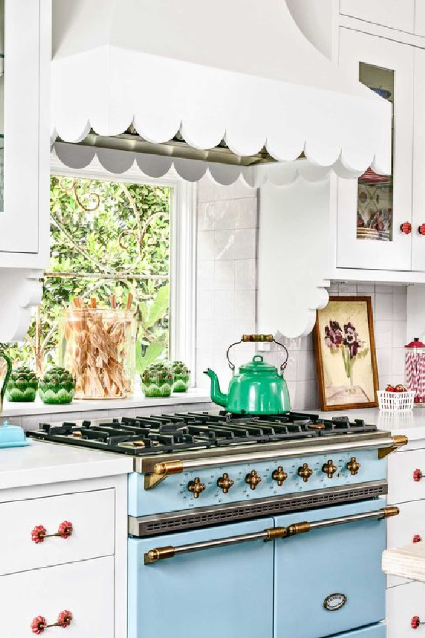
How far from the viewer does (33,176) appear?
8.96 feet

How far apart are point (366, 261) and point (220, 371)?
66cm

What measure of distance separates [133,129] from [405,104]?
3.89 feet

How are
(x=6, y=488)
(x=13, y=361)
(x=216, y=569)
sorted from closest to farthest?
(x=6, y=488) → (x=216, y=569) → (x=13, y=361)

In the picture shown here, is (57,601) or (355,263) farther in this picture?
(355,263)

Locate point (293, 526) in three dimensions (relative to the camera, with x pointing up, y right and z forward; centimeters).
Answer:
(-60, 24, 299)

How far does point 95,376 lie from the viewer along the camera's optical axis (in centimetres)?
347

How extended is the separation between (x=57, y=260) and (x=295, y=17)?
1173mm

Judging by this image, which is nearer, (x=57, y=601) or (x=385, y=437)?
(x=57, y=601)

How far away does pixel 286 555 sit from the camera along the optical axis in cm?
300

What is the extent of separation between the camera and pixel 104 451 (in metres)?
2.72

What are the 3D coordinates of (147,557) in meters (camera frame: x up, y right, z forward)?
(-0.61, -0.17, 2.63)

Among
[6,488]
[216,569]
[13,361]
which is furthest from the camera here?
[13,361]

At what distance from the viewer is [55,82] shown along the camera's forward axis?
9.11 feet

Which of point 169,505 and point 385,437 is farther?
point 385,437

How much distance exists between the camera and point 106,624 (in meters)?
2.59

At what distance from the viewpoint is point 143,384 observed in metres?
3.58

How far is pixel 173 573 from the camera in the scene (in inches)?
106

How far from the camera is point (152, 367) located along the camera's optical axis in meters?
3.59

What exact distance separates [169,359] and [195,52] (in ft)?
4.30

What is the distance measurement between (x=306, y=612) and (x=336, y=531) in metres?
0.26

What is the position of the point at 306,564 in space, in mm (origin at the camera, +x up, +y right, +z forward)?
(-730, 278, 3059)

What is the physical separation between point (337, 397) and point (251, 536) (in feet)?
3.82
